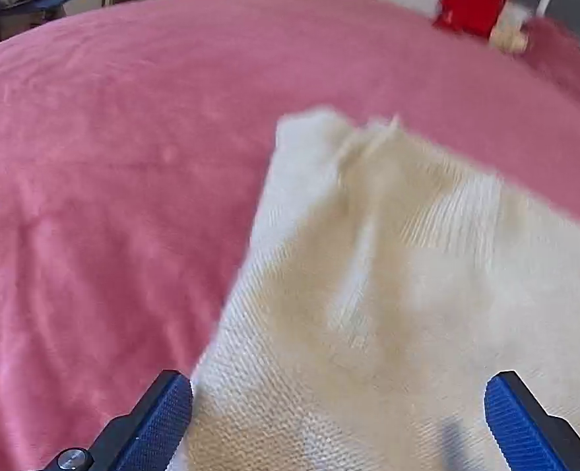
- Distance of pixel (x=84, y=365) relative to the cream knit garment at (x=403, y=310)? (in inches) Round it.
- 5 inches
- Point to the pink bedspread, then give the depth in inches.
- (x=40, y=211), 8 inches
